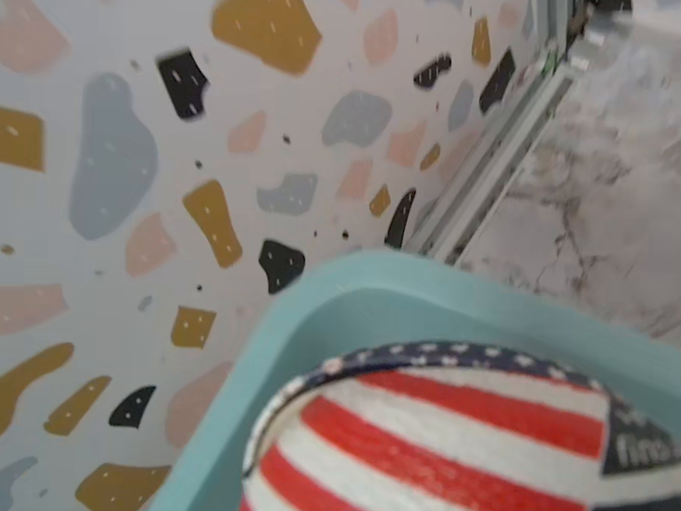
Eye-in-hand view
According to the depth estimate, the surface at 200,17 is 0.264 m from the camera.
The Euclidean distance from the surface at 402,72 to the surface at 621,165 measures 0.166 m.
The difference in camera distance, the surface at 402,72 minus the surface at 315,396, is 0.300 m.
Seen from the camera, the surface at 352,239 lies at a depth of 0.396 m.
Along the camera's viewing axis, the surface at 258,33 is 0.286 m out.
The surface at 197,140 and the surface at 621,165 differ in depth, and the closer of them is the surface at 197,140.
